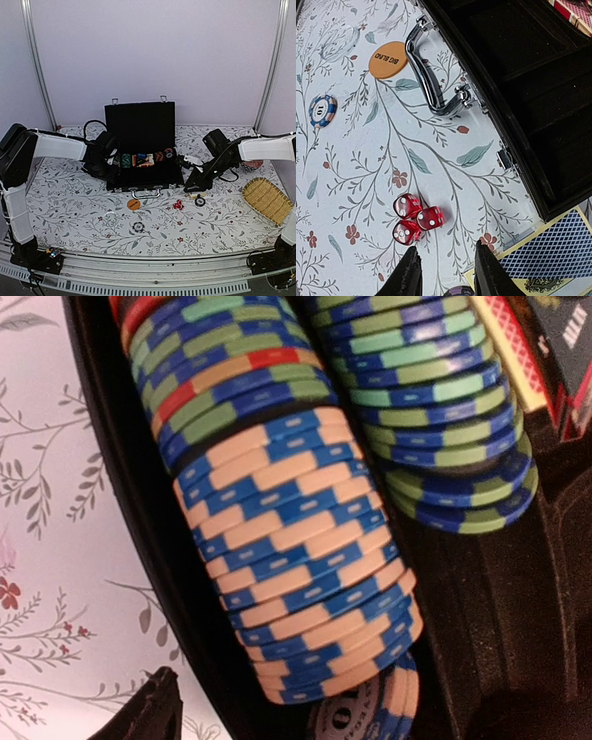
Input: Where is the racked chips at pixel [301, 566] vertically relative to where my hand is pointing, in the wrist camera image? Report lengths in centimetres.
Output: Up: 5.6cm.
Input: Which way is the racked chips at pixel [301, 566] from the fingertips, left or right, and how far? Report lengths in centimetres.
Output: Right: 0.5cm.
